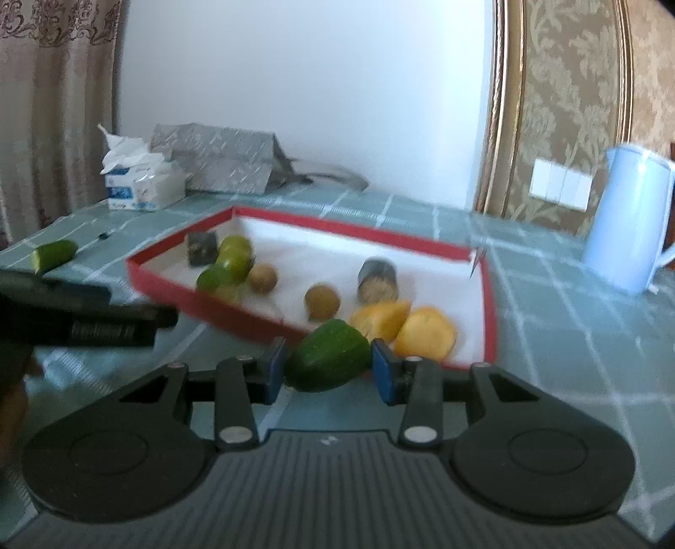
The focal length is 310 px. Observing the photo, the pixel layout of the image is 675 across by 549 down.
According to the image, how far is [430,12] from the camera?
0.57 metres

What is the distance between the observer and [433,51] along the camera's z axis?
61.8cm

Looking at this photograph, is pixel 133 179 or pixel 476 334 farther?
pixel 133 179

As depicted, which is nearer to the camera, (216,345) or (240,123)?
(216,345)

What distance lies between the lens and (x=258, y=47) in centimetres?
71.9

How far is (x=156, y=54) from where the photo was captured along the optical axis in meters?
0.79

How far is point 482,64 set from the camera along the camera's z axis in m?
0.59

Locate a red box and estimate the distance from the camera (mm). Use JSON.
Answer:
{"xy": [169, 292], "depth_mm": 242}

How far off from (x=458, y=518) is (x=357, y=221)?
464mm

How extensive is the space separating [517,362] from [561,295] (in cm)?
17.9

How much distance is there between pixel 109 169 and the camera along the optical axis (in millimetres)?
460

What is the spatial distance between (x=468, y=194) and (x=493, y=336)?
626 millimetres

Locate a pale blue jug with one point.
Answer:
[629,220]

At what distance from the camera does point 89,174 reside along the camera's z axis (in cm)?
87.1

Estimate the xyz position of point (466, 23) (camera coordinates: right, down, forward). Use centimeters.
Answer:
(34.9, -61.6, 55.6)

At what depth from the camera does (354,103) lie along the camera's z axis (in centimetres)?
73.3

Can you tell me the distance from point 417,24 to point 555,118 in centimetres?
40.6

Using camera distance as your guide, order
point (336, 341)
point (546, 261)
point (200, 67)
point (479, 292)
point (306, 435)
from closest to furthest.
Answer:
point (306, 435), point (336, 341), point (479, 292), point (546, 261), point (200, 67)

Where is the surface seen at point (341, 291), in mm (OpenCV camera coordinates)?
(12, 22, 299)
